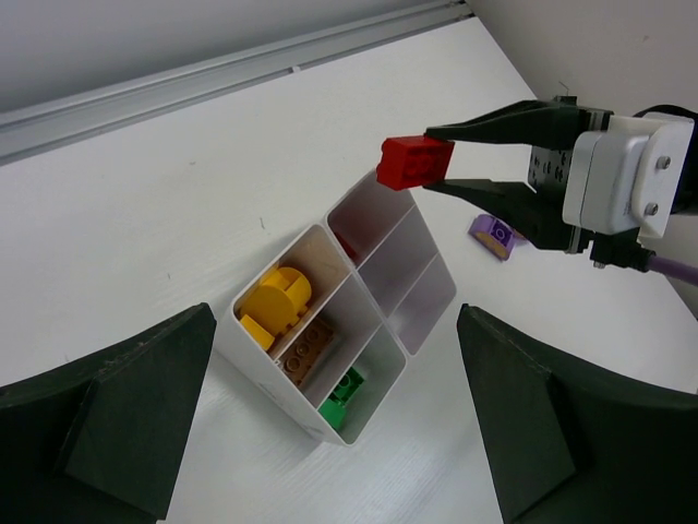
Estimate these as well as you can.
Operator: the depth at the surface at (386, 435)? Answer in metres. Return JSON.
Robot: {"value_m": 0.425}
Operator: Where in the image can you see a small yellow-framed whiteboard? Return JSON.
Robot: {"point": null}
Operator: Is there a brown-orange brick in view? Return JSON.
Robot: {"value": true}
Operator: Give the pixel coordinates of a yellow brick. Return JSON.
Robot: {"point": [278, 300]}
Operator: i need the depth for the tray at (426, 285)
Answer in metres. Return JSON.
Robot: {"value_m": 0.437}
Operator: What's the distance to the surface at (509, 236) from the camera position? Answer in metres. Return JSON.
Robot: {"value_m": 0.558}
